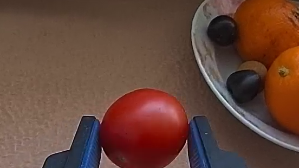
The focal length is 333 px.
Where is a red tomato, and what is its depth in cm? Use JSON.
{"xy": [144, 131], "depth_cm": 10.8}
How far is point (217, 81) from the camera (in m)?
0.232
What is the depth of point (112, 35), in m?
0.267
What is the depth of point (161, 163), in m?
0.111
